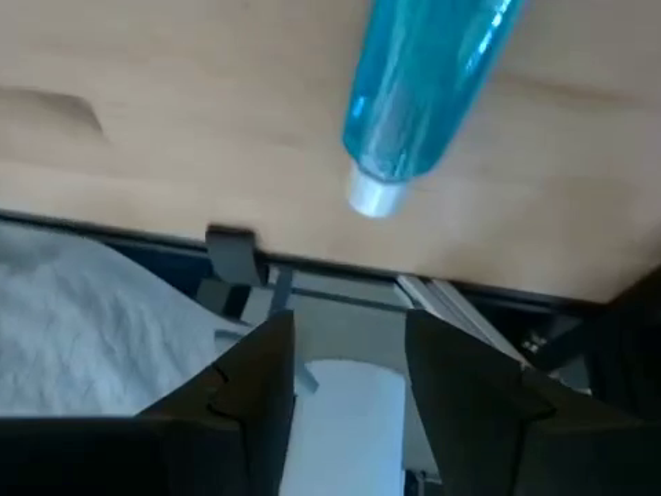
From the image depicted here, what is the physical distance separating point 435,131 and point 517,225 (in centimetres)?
8.5

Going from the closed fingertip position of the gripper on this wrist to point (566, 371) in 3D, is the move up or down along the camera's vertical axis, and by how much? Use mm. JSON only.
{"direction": "down", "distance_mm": 42}

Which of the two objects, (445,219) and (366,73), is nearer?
(366,73)

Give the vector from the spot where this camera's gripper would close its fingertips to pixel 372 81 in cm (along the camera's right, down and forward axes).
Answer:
(0.8, -7.0, 2.8)

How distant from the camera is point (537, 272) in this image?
9.56 inches

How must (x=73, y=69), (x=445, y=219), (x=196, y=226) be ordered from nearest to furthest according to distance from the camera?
(x=73, y=69) < (x=445, y=219) < (x=196, y=226)

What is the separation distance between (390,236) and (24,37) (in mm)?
173

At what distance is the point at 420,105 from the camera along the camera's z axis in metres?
0.139

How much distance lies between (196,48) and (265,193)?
3.06 inches

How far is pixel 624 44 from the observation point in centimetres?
13.0

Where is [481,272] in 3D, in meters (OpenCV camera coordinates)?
(0.083, 0.013, 0.250)

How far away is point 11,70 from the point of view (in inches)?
6.32

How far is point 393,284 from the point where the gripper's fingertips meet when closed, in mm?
145

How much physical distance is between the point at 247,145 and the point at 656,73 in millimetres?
139

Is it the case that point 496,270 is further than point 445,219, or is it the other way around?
point 496,270

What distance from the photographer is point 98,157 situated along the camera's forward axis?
200 mm

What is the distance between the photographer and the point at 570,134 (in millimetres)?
160

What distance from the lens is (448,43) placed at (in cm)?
12.4

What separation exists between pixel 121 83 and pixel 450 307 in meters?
0.183

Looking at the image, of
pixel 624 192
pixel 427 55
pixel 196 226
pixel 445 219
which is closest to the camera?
pixel 427 55

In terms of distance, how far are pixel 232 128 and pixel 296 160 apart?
30mm

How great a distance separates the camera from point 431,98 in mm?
137

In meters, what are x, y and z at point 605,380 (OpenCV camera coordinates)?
(0.128, 0.062, 0.212)

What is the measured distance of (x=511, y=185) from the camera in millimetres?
186

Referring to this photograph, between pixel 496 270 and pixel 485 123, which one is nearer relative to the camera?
pixel 485 123

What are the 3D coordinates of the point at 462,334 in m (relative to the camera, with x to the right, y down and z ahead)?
(0.026, 0.017, 0.090)

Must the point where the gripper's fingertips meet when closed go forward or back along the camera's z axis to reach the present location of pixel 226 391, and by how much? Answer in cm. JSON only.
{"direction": "back", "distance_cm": 4.6}
